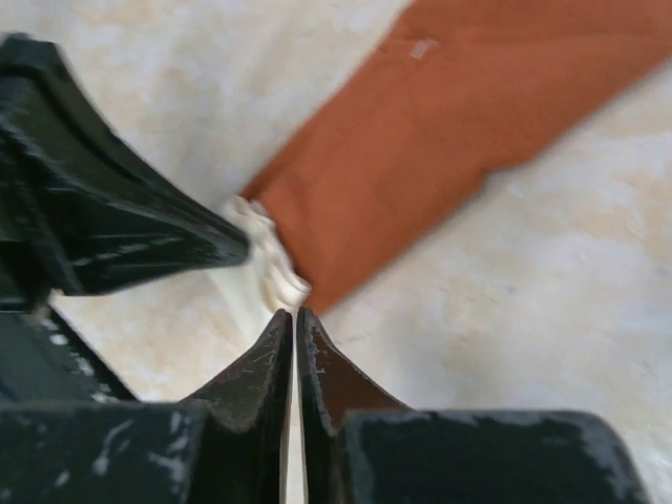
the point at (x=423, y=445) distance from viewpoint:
0.032 m.
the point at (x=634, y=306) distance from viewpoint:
0.172 m.
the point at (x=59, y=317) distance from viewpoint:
0.296 m.
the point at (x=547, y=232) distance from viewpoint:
0.188 m.
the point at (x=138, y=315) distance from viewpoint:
0.267 m.
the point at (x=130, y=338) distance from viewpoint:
0.267 m.
